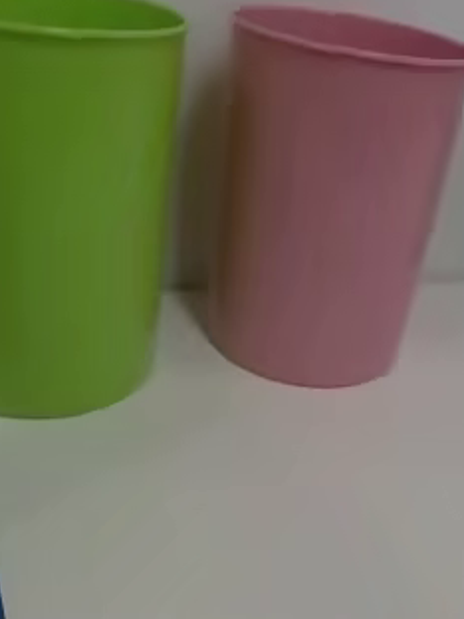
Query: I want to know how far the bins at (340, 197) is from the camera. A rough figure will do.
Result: 48cm
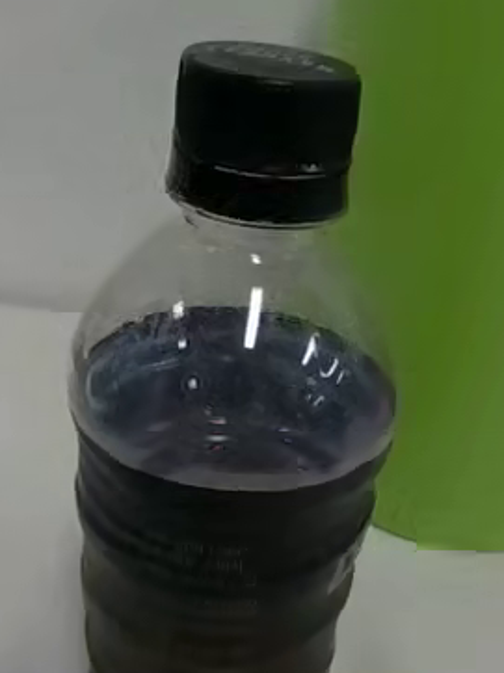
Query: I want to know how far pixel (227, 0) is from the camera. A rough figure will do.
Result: 35cm
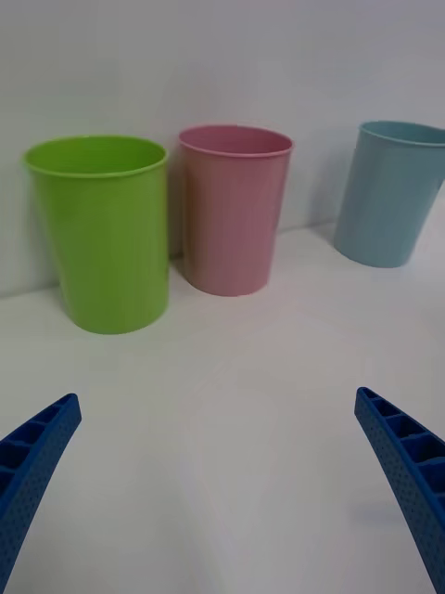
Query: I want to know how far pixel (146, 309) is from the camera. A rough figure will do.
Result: 50cm
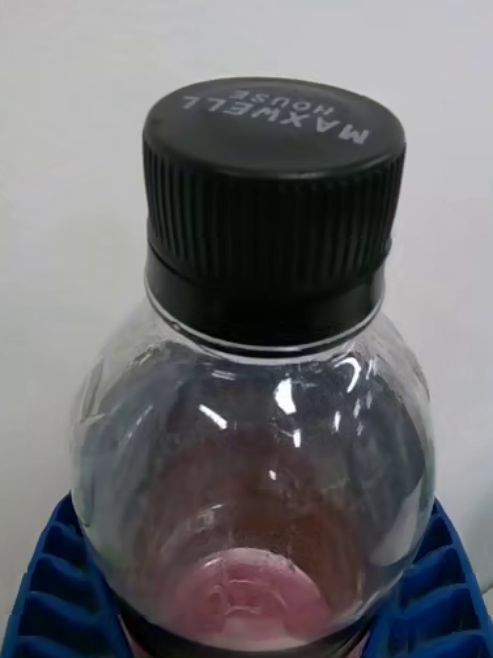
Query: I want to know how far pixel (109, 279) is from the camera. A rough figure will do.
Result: 19cm
